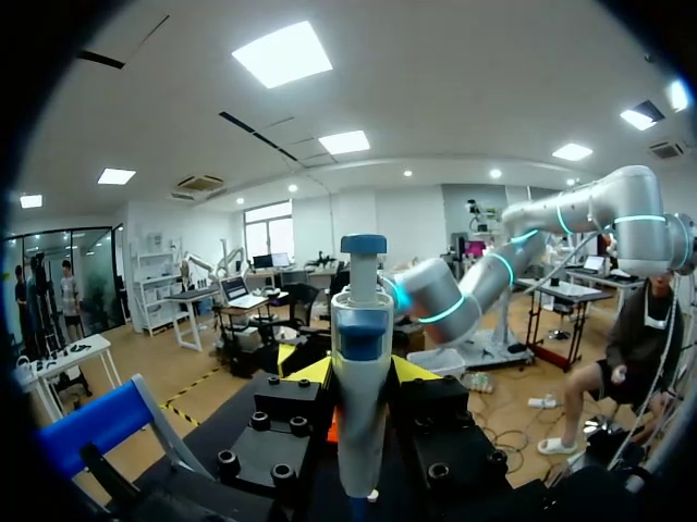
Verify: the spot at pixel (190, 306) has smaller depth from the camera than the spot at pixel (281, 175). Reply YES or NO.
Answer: YES
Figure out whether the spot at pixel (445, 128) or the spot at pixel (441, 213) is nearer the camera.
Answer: the spot at pixel (445, 128)
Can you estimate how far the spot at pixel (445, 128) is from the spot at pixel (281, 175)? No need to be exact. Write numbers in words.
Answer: two hundred eighty-three centimetres
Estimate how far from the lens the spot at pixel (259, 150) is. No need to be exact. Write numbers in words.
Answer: two hundred sixty-three centimetres
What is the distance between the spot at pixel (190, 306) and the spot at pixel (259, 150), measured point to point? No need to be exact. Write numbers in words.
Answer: two hundred twenty-eight centimetres
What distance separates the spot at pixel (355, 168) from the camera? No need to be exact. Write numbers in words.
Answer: three hundred sixty-nine centimetres
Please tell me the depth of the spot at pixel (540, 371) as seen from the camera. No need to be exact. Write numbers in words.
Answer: one hundred fifty centimetres
